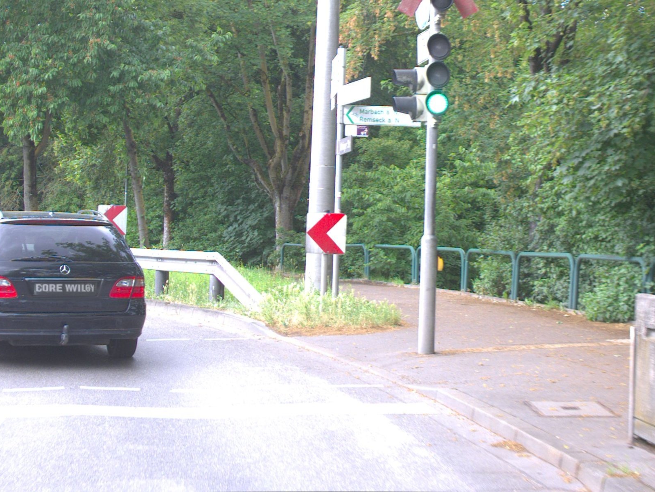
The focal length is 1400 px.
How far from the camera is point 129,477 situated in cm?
814

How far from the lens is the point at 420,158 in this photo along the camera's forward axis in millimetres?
36835

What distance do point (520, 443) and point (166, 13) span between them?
941 inches

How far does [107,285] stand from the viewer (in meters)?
12.7

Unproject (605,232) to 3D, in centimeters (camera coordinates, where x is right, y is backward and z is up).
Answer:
(402, -2031, 19)

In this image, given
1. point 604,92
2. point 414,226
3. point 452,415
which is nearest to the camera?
point 452,415

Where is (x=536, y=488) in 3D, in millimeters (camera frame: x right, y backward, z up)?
(1170, -7878, -1352)

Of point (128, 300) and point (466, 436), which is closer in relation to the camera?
point (466, 436)

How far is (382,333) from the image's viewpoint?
53.1ft

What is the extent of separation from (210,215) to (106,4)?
19.0 metres

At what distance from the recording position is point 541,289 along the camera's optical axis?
971 inches

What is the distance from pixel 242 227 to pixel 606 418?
33.8 metres

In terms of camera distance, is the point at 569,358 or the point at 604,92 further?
the point at 604,92

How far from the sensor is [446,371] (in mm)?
13037

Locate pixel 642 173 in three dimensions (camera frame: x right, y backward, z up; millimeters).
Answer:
(3917, -17454, 891)

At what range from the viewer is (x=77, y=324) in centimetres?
1263

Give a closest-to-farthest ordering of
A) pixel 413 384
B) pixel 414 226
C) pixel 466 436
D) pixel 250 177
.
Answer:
pixel 466 436 → pixel 413 384 → pixel 414 226 → pixel 250 177

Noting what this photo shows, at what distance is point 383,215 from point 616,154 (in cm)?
1711

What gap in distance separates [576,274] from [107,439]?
47.4 ft

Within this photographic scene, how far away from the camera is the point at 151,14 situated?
3128cm

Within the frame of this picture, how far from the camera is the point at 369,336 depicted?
15998 millimetres

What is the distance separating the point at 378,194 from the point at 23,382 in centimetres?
2115
